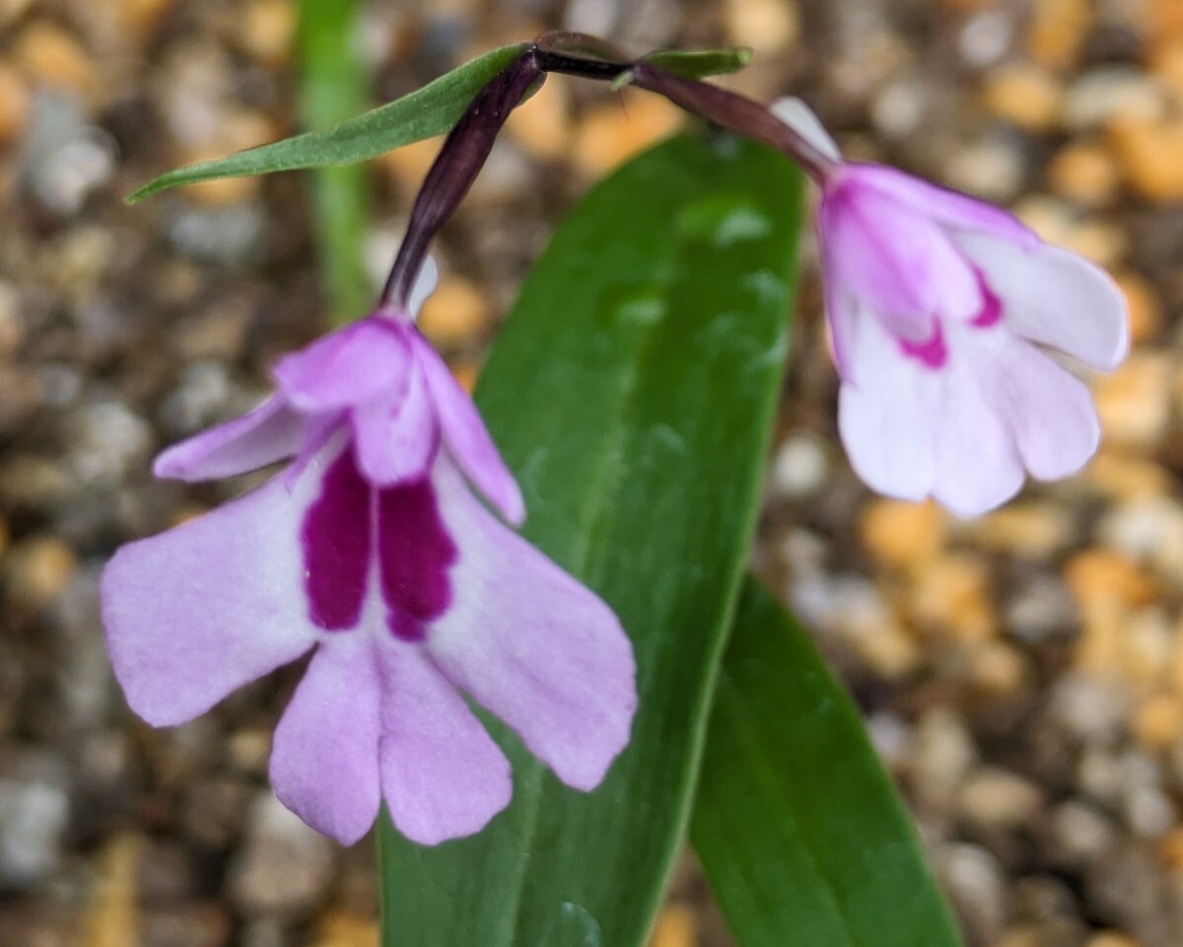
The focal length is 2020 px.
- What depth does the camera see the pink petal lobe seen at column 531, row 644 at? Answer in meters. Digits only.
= 0.067
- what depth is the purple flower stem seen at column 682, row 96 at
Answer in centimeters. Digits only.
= 7.6
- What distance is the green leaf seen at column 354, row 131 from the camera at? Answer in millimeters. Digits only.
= 70
